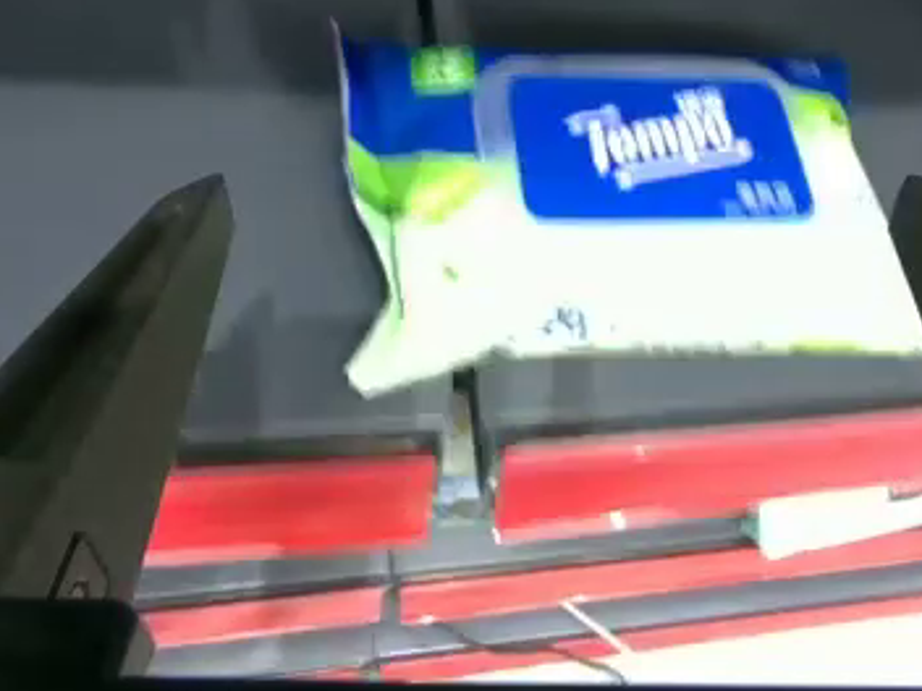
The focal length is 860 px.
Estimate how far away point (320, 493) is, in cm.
26.8
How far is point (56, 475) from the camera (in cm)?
7.3
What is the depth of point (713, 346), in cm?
28.6
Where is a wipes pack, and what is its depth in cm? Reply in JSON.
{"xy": [614, 200], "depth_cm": 26.2}
